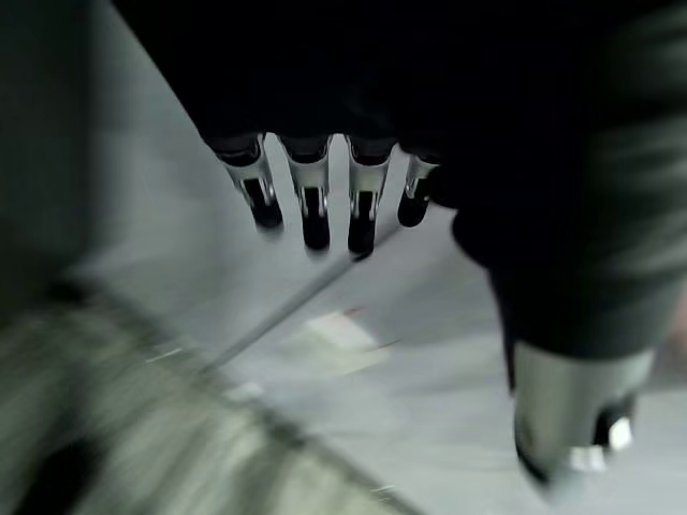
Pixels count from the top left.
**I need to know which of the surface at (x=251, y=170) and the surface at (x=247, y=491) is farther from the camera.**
Looks like the surface at (x=247, y=491).

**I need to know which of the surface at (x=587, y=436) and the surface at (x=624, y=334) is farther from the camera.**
Looks like the surface at (x=587, y=436).

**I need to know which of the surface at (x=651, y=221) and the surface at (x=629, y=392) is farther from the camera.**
Looks like the surface at (x=629, y=392).

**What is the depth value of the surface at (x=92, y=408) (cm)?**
The camera is 52.4 cm from the surface at (x=92, y=408).

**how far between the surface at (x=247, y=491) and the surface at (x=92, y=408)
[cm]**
About 29.0 cm apart.

